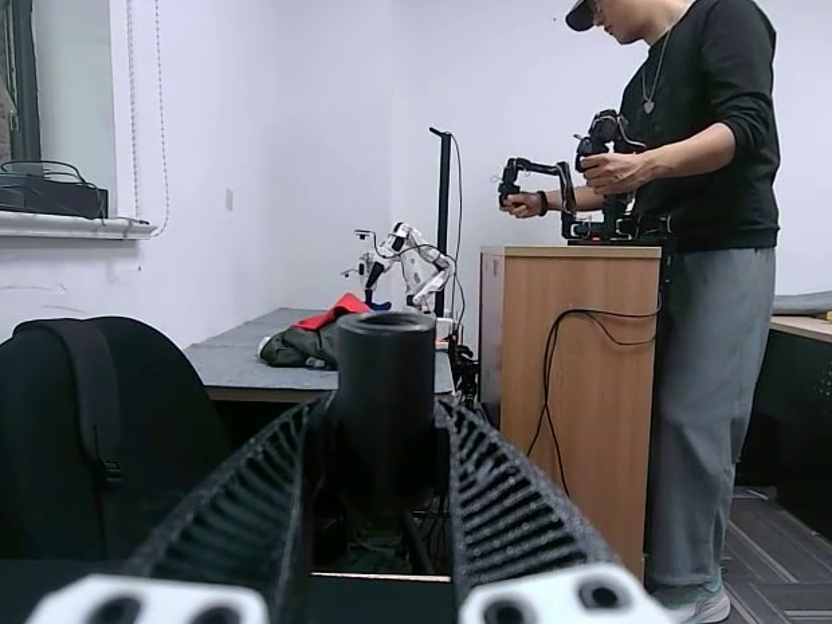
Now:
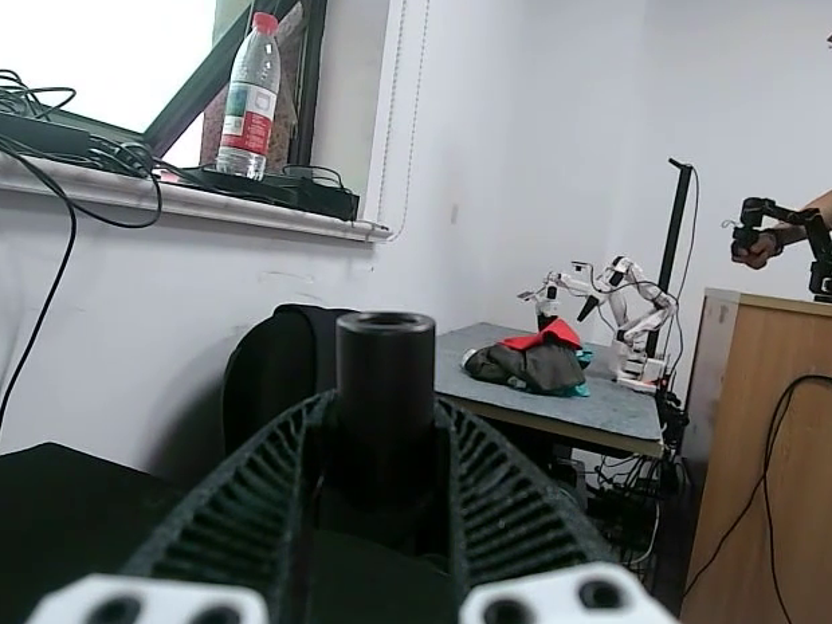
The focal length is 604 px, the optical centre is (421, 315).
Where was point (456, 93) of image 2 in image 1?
[208, 70]
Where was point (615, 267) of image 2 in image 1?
[396, 233]
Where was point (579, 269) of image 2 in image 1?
[362, 237]
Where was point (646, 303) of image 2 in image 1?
[428, 266]
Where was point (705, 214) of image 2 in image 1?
[467, 176]
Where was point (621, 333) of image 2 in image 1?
[410, 298]
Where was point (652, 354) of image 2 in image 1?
[441, 314]
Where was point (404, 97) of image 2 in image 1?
[145, 76]
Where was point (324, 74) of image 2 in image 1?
[41, 55]
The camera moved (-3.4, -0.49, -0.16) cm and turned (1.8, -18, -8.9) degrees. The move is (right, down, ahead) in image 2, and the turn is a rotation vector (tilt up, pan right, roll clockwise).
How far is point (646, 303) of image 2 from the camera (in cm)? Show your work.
Match in image 1: (428, 266)
Lens distortion: small
With the camera's turn undone = (428, 266) rotated by (-1.8, 18, 8.9) degrees = (631, 300)
Disparity in x = 631 - 646 = -15 px
Pixels from centre = 631 - 421 = 210 px
Depth = (focal length * move right - pixels from centre * move ahead) / disparity = (604 * (-3.4) - 210 * (-0.16)) / (-15) = (-2053.6 - (-33.6)) / (-15) = -2020 / (-15) = 134.7 cm
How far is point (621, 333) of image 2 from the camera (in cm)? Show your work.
Match in image 1: (410, 298)
Lens distortion: small
With the camera's turn undone = (410, 298) rotated by (-1.8, 18, 8.9) degrees = (606, 330)
Disparity in x = 606 - 621 = -15 px
Pixels from centre = 606 - 421 = 185 px
Depth = (focal length * move right - pixels from centre * move ahead) / disparity = (604 * (-3.4) - 185 * (-0.16)) / (-15) = (-2053.6 - (-29.6)) / (-15) = -2024 / (-15) = 134.9 cm
